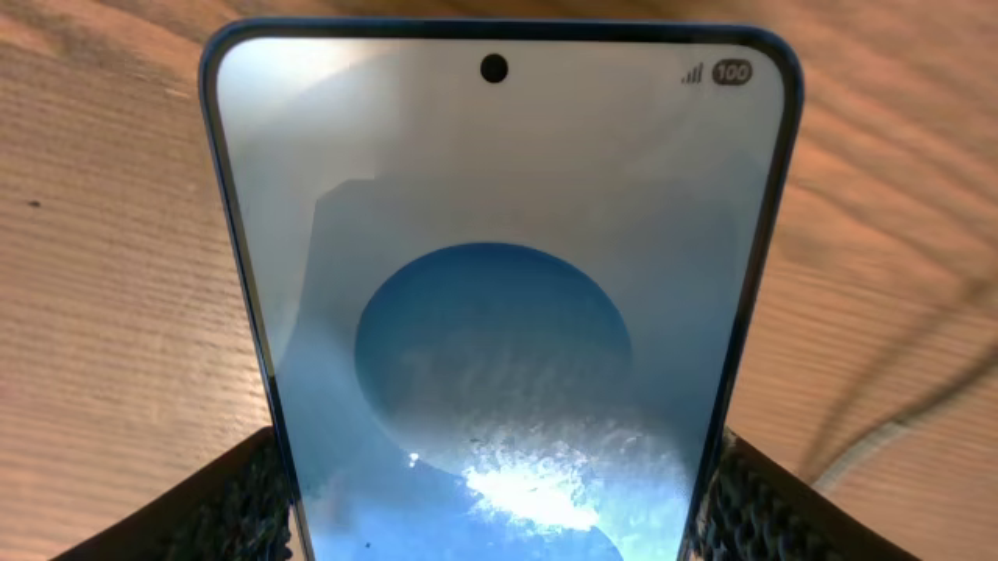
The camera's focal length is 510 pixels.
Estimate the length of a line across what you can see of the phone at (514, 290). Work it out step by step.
Actual span ≈ 7.8 cm
Opposite edges: (244, 290), (755, 290)
Apparent span = 755 - 244 = 511 px
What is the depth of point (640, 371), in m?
0.08
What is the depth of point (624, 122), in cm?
6.7
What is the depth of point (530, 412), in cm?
8.5
